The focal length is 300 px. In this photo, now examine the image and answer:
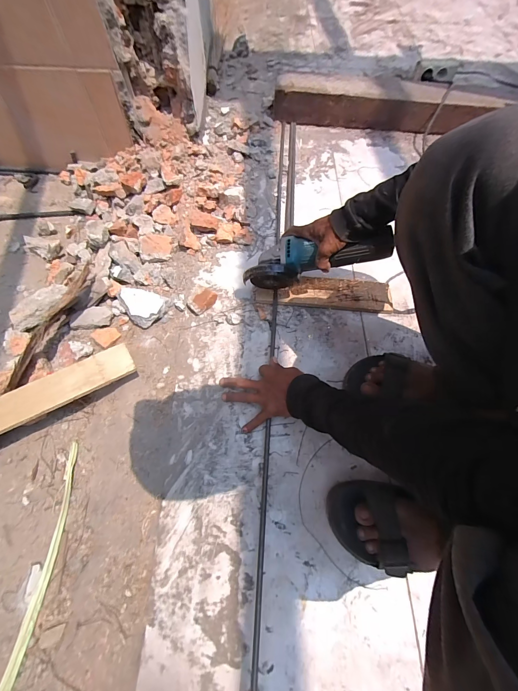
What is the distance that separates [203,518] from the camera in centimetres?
46.4

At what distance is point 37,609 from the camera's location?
0.440m

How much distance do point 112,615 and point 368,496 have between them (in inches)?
15.97

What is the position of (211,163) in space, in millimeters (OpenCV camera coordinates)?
(-124, -479, 776)

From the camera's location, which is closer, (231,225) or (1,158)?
(231,225)

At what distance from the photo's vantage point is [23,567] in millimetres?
470

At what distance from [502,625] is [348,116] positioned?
1.073 meters

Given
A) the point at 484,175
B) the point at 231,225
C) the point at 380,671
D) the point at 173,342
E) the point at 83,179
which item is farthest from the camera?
the point at 83,179

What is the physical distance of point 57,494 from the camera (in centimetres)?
51.6

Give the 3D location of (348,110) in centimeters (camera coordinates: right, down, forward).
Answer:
(25.4, -67.0, 84.1)

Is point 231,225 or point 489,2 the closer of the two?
point 231,225

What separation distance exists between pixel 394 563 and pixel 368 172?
875 mm

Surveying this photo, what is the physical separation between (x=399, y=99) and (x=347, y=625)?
3.887ft

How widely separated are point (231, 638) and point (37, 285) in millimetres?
774

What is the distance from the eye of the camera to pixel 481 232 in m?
0.262

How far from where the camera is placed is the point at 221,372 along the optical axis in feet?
1.851

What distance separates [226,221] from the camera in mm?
709

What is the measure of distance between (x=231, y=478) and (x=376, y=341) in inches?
14.99

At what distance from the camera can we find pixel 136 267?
66.9cm

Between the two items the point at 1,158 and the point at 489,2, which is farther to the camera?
the point at 489,2

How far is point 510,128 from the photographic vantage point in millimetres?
227

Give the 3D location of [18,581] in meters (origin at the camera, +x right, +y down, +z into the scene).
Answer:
(-0.377, 0.370, 0.463)

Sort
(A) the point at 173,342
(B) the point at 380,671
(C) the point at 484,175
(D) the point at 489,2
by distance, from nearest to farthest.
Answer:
(C) the point at 484,175 < (B) the point at 380,671 < (A) the point at 173,342 < (D) the point at 489,2
